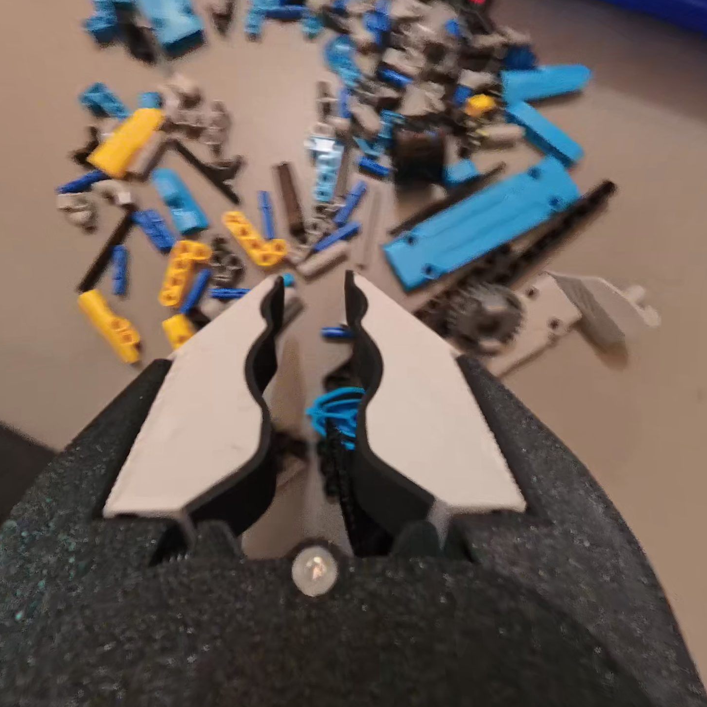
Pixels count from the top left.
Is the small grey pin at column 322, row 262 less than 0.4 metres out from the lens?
Yes
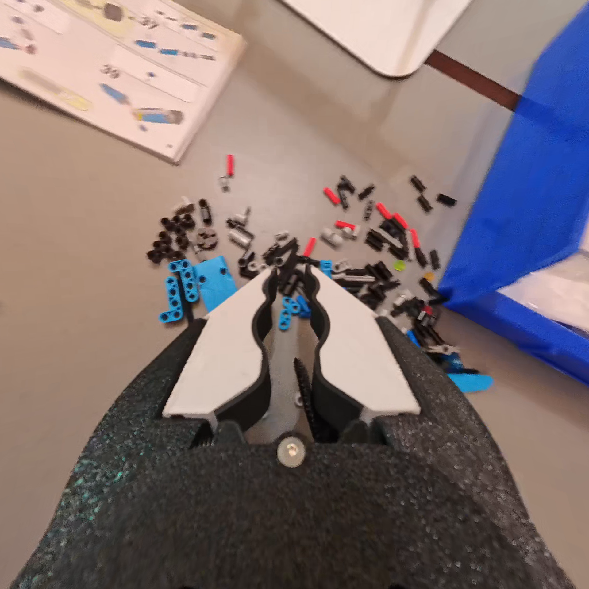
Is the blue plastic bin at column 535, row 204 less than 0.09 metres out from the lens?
No
